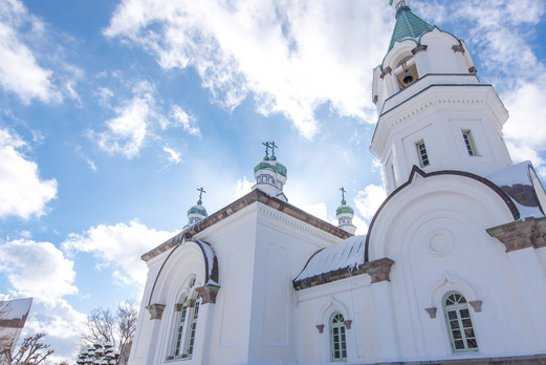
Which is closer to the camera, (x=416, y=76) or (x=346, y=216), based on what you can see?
(x=416, y=76)

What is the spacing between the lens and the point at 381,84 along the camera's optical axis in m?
13.7

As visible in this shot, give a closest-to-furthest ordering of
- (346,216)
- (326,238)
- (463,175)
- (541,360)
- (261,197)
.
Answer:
1. (541,360)
2. (463,175)
3. (261,197)
4. (326,238)
5. (346,216)

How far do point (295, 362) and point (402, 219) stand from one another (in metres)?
5.93

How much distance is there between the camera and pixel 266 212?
40.7 feet

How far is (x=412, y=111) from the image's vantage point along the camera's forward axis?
37.9 feet

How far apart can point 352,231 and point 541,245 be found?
57.7 feet

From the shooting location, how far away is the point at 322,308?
36.0 ft

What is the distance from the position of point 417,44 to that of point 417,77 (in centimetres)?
118

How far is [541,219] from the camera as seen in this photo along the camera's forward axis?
22.5 feet

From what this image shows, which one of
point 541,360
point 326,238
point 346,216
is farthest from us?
point 346,216

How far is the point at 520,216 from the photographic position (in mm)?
7101

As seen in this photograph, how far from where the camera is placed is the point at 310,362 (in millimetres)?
10625

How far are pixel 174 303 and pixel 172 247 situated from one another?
2.93m

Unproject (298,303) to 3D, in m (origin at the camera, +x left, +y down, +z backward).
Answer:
(-0.93, 4.35, -11.86)

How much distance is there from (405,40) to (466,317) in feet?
33.8

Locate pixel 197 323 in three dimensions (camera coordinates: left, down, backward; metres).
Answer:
(2.67, 5.10, -12.21)

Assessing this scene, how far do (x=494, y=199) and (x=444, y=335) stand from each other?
3.46 meters

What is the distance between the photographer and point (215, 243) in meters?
13.8

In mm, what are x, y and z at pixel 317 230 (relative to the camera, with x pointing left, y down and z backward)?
(-1877, 2023, -13978)

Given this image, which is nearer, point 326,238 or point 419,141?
point 419,141

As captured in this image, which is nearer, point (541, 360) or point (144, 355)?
point (541, 360)

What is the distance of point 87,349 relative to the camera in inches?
919
